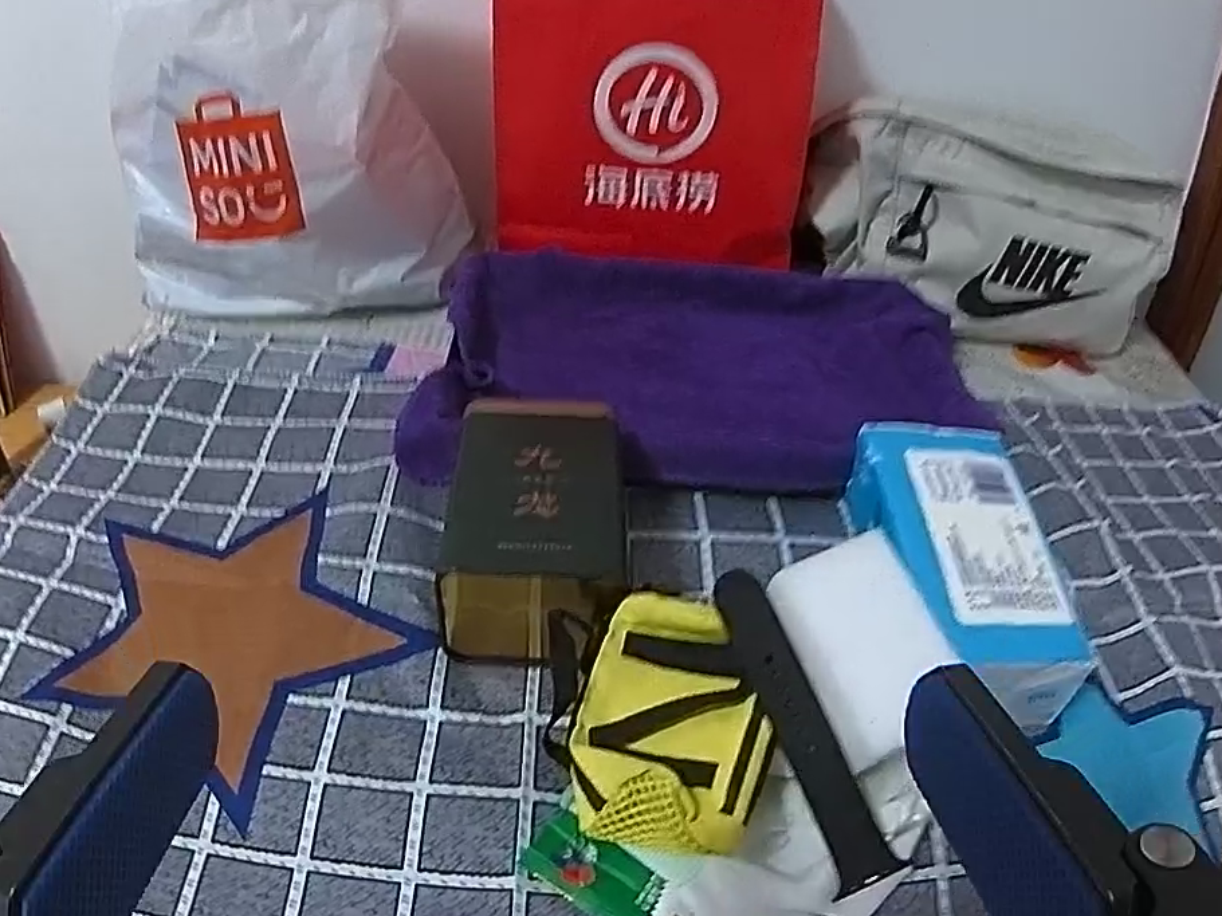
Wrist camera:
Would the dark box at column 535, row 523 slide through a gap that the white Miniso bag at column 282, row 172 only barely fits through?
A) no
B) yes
B)
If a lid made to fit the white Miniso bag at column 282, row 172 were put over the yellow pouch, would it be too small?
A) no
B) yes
A)
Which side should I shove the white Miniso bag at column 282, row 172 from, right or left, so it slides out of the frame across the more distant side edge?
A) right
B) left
B)
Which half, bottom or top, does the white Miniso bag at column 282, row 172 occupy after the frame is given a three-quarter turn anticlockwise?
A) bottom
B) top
B)
